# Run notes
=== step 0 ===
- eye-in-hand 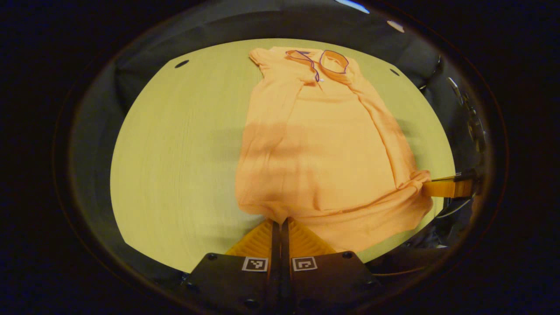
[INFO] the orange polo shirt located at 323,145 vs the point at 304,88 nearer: the orange polo shirt located at 323,145
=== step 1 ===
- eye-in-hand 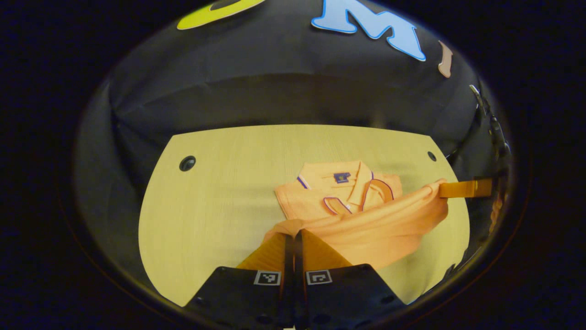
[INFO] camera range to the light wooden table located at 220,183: 32.9 centimetres
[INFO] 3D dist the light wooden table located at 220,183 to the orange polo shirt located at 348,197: 30.6 centimetres
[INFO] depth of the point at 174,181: 31.5 centimetres
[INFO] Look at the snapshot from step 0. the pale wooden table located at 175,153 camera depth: 17.0 centimetres
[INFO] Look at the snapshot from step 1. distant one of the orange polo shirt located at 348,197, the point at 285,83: the point at 285,83
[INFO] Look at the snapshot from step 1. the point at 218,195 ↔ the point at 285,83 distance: 39.3 centimetres
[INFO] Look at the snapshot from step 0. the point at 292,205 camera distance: 15.0 centimetres
